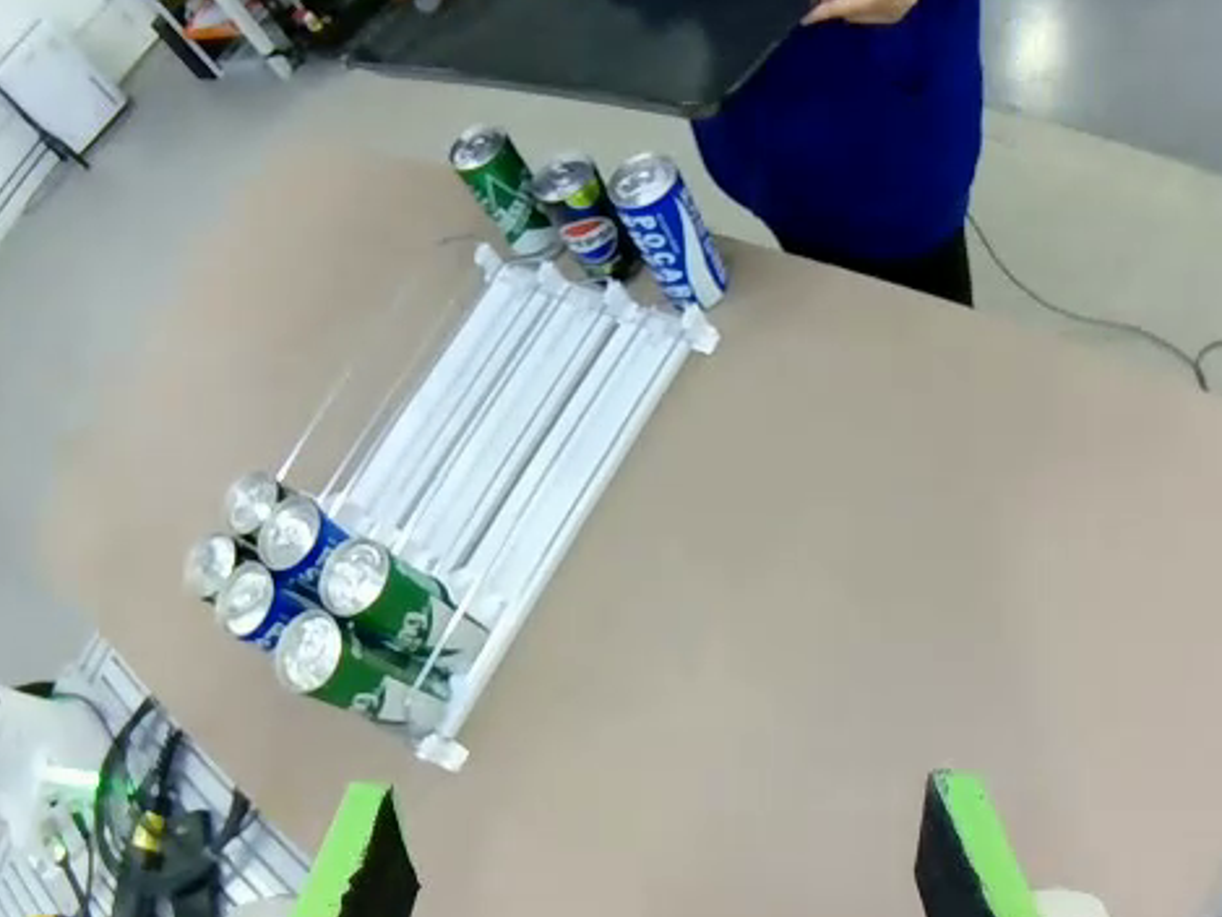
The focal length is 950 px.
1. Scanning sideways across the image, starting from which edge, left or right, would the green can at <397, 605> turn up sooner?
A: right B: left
B
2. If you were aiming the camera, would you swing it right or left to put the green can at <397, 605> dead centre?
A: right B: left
B
